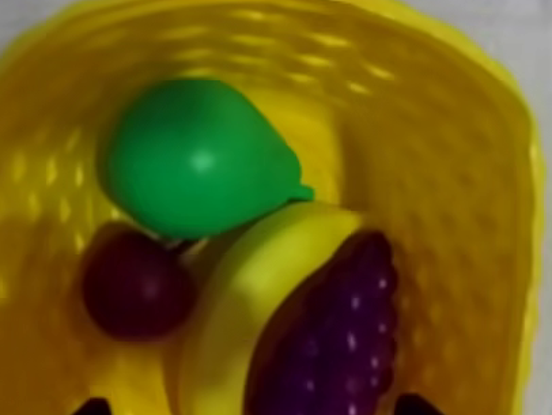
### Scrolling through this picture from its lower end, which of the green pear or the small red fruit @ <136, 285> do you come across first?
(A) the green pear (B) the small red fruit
B

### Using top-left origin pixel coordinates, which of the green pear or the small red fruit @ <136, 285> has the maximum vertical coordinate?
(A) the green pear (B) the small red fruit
B

